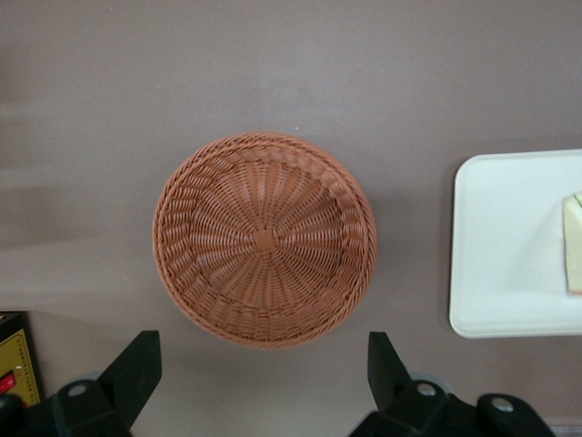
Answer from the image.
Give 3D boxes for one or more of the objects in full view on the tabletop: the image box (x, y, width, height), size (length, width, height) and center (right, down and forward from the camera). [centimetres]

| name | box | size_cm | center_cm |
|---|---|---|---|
| brown wicker basket | [153, 132, 223, 217] | [28.0, 28.0, 6.1] | [-3.4, 3.2, 48.1] |

